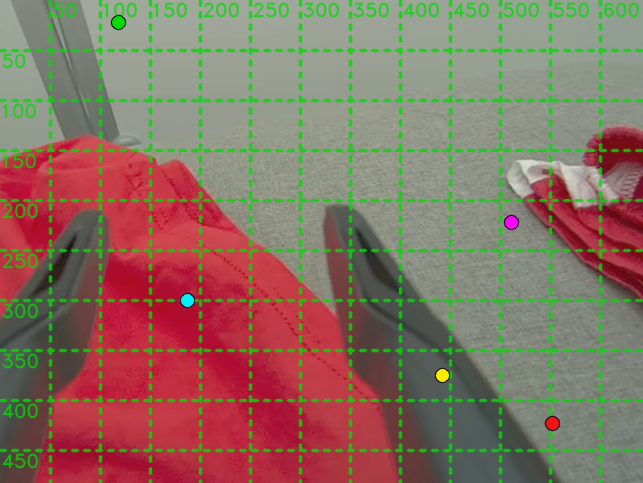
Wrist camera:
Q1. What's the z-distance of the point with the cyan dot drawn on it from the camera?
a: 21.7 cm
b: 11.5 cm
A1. a

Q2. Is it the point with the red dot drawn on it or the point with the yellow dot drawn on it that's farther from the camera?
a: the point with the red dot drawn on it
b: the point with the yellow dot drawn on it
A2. a

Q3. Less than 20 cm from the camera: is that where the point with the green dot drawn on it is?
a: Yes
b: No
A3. b

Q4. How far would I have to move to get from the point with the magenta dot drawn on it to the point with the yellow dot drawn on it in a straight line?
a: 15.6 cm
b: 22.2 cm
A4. b

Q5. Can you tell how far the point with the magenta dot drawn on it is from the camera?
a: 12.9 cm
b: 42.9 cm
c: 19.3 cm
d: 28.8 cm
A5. d

